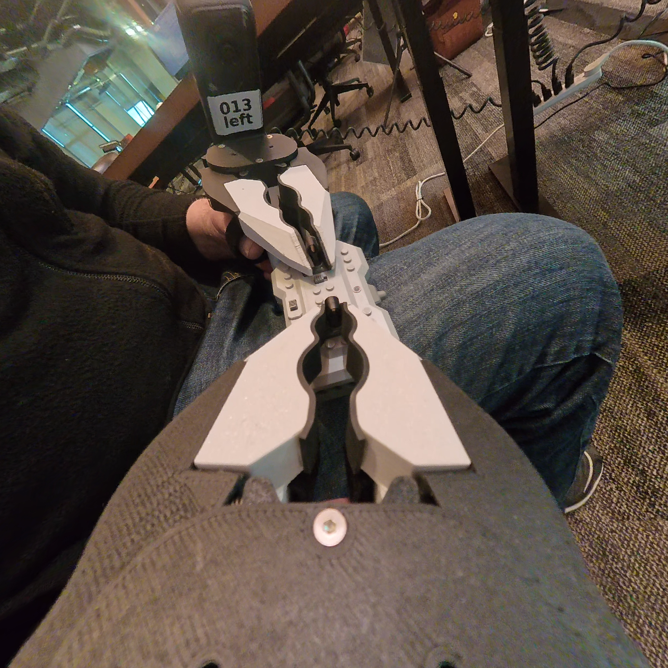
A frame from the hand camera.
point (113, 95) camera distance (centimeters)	485.4
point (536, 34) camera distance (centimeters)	83.4
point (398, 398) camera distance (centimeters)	8.0
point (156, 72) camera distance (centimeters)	446.0
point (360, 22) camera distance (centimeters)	326.7
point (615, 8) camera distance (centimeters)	124.8
